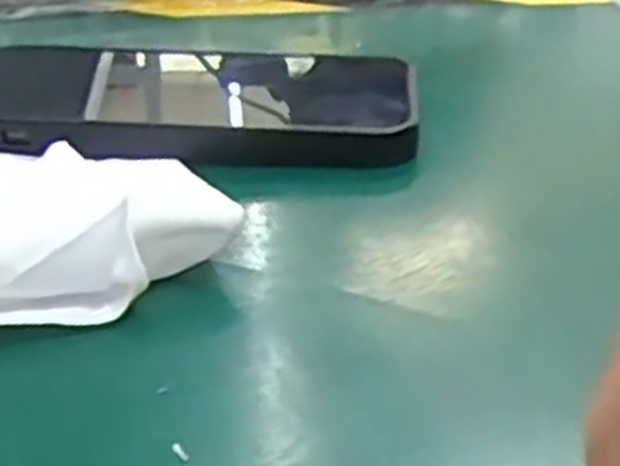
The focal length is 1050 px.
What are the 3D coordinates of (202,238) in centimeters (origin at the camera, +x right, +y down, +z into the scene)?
(-2.4, 0.1, 24.0)

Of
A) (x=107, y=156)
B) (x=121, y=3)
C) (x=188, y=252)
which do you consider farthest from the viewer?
(x=121, y=3)

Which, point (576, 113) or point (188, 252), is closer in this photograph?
point (188, 252)

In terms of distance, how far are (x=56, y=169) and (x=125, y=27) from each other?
0.18m

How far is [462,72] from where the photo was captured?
51.2cm

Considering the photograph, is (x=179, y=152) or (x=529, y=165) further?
(x=529, y=165)

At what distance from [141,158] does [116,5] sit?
187mm

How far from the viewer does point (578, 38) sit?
0.52 meters

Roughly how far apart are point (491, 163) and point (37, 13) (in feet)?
0.75

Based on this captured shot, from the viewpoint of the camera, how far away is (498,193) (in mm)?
528

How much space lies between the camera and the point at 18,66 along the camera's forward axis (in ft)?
1.22

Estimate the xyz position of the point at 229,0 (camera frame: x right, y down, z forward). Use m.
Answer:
(-0.036, -0.104, 0.469)

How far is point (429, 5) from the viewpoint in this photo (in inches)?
19.38

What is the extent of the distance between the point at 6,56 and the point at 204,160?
10.6 centimetres

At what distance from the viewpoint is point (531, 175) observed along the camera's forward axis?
53.0cm

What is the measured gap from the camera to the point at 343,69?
1.140ft

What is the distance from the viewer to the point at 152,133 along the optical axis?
0.990 feet

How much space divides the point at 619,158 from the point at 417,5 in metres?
0.13

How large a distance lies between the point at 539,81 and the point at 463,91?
0.04 metres

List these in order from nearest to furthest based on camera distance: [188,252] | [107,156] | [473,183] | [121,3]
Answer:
[188,252], [107,156], [121,3], [473,183]

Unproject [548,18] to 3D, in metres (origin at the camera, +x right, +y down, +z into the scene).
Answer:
(0.117, -0.105, 0.511)

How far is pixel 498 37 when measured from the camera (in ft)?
1.68

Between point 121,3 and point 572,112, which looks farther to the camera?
point 572,112
